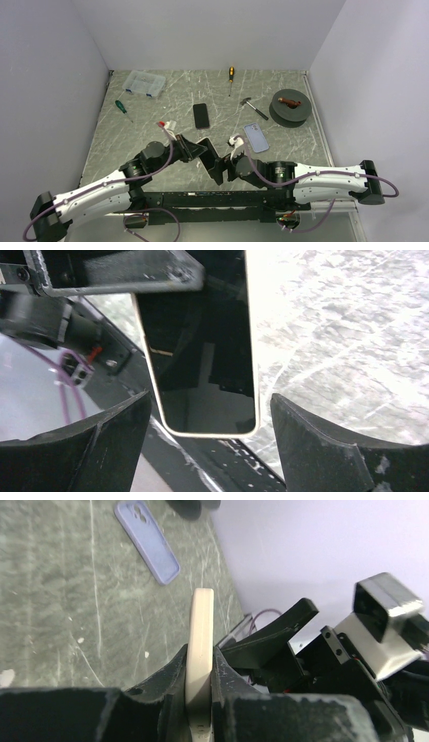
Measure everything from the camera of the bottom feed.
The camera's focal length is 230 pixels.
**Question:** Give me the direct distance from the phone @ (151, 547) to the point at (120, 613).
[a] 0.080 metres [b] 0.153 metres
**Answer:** b

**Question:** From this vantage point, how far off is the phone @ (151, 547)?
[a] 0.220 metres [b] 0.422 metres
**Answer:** b

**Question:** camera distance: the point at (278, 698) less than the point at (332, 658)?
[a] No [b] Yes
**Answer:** b

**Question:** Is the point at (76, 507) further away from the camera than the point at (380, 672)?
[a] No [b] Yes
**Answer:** b

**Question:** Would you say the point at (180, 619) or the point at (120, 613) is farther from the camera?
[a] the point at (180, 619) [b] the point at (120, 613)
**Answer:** a

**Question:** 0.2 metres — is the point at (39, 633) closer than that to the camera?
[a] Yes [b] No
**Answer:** b

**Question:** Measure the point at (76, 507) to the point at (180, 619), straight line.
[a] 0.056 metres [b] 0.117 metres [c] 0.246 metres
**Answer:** c

